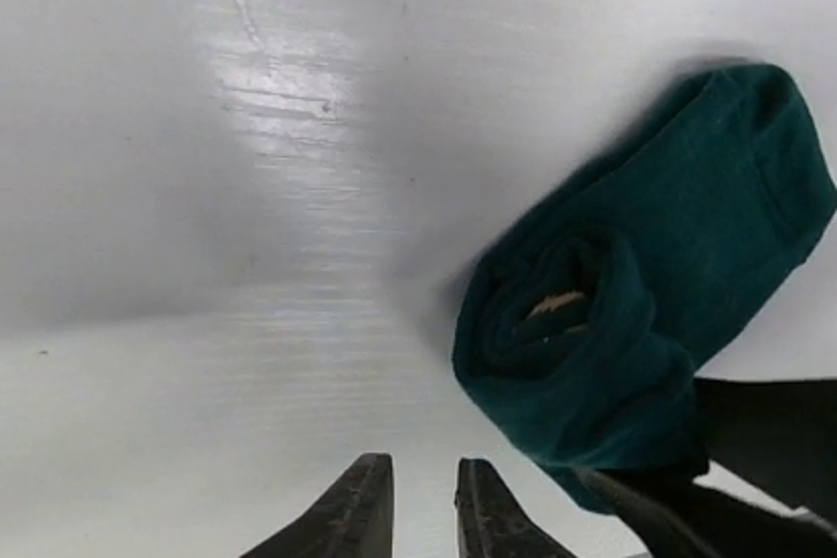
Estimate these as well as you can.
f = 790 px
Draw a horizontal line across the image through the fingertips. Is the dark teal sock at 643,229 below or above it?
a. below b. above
b
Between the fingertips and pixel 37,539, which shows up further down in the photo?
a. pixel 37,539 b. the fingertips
a
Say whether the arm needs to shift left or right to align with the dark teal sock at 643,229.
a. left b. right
b
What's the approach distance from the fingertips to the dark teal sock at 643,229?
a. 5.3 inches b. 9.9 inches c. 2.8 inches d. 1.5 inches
c
